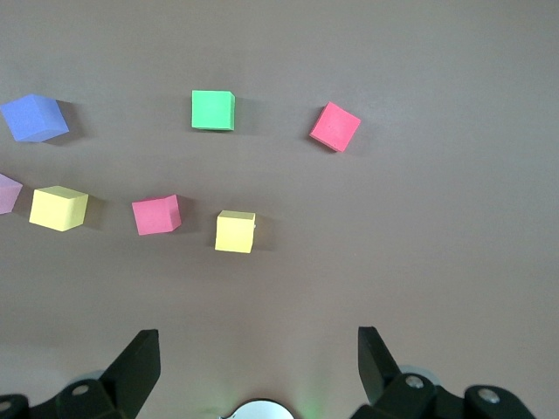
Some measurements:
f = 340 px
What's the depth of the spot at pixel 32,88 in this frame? Its depth is about 60.3 cm.
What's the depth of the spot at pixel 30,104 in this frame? Its depth is about 54.9 cm.
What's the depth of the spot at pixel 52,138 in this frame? Its depth is about 61.9 cm.
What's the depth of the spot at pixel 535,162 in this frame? Its depth is about 61.1 cm.
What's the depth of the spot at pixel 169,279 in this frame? Its depth is about 66.7 cm.
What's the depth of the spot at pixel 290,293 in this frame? Its depth is about 66.7 cm.
